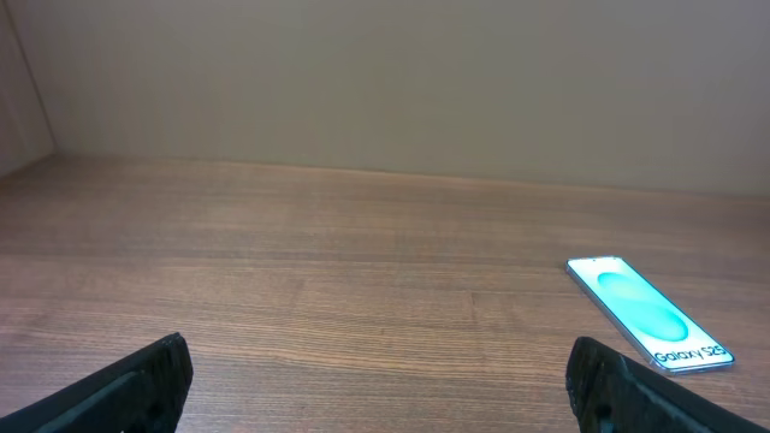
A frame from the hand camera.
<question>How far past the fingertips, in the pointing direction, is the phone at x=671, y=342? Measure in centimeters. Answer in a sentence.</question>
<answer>Projected onto the approach axis, the distance from the fingertips to the phone comes to 17.7 centimetres.</answer>
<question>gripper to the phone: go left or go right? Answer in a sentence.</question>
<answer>Relative to the end effector, the phone falls on the right.</answer>
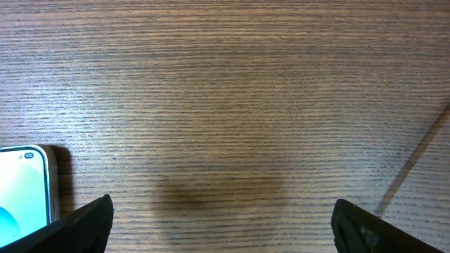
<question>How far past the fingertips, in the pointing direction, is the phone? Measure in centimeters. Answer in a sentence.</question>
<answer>Projected onto the approach axis, the distance from the fingertips to the phone comes to 2.0 centimetres.</answer>
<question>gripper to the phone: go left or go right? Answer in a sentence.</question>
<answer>Relative to the end effector, the phone falls on the left.</answer>
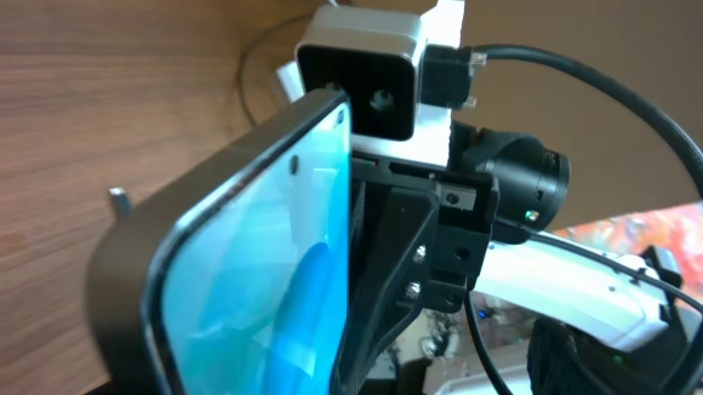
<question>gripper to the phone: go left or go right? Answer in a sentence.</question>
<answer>Relative to the end effector, the phone falls on the left.</answer>
